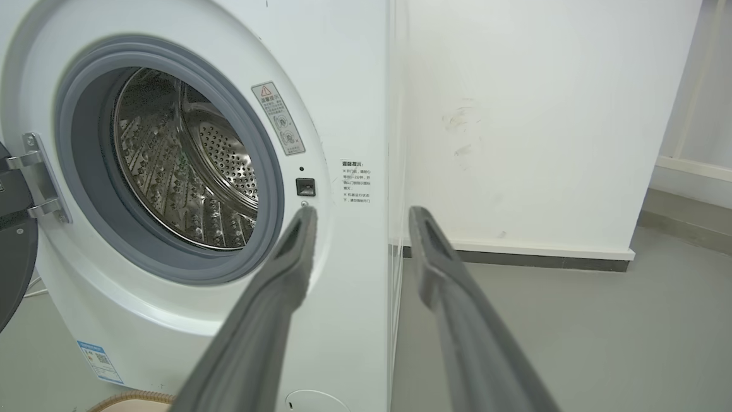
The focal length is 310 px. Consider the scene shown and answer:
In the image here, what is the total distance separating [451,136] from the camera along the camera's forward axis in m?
0.890

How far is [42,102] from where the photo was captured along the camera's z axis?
0.386 meters

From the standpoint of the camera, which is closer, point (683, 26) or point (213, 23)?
point (213, 23)

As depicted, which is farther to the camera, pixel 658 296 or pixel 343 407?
pixel 658 296

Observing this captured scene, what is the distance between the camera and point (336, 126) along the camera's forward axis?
1.023ft

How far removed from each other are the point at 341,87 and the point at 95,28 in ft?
0.988

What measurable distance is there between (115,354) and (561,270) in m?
1.156

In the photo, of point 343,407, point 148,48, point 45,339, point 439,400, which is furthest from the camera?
point 45,339

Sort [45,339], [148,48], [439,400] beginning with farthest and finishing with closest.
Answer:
[45,339] → [439,400] → [148,48]

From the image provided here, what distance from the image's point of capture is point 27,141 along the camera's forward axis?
1.347 ft

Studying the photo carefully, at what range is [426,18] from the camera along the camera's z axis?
0.782m

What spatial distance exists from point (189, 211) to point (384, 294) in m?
0.557

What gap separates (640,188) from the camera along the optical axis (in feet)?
2.770

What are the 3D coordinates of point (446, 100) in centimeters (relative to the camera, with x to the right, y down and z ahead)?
(22.3, -29.2, 85.5)

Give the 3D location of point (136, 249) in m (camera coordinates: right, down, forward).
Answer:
(-0.357, 0.067, 0.469)

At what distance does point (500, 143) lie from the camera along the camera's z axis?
871 mm

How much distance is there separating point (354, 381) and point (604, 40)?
0.927m

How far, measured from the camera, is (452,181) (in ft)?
3.085

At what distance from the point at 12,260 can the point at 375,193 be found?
0.526m

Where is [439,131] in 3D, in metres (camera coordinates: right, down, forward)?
(0.211, -0.214, 0.891)

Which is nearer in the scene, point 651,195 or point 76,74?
point 76,74

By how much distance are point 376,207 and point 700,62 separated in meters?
1.465

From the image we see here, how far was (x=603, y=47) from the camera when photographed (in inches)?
28.94
